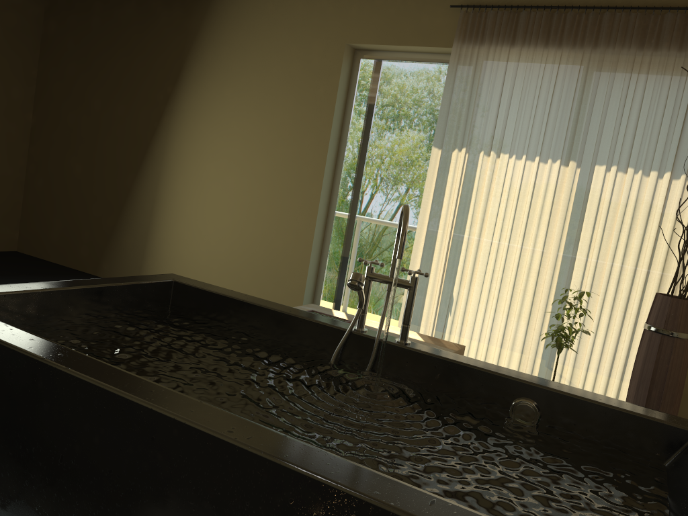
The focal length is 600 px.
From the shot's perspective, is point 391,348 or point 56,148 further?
point 56,148

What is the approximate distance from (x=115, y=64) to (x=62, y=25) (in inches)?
35.3

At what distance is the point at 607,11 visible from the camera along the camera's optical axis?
365 centimetres

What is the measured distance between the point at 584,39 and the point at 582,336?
185cm

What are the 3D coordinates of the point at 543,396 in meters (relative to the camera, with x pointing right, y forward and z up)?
(0.59, 1.75, -0.43)

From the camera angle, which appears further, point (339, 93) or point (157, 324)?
point (339, 93)

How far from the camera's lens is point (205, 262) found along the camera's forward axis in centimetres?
517

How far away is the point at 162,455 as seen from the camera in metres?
1.13

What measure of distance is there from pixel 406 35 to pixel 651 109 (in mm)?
1718

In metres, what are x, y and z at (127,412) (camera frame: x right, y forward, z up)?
(-0.43, 1.18, -0.32)

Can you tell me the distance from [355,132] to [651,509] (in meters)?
3.73

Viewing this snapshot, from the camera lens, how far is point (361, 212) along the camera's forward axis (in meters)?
4.67

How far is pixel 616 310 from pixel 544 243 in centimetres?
59

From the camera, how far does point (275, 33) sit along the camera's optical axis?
481cm

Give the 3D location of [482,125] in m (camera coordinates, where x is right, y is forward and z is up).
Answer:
(0.94, 4.02, 0.83)

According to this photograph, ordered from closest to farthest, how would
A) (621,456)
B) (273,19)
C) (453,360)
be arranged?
1. (621,456)
2. (453,360)
3. (273,19)

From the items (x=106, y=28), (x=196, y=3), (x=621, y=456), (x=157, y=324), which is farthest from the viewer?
(x=106, y=28)

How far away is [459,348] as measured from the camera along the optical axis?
358 cm

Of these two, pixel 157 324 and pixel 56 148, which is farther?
pixel 56 148

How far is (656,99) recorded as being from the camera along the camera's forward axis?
3539 millimetres

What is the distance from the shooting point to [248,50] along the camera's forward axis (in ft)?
16.2

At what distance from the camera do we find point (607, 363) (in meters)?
3.68

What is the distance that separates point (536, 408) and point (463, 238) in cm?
241
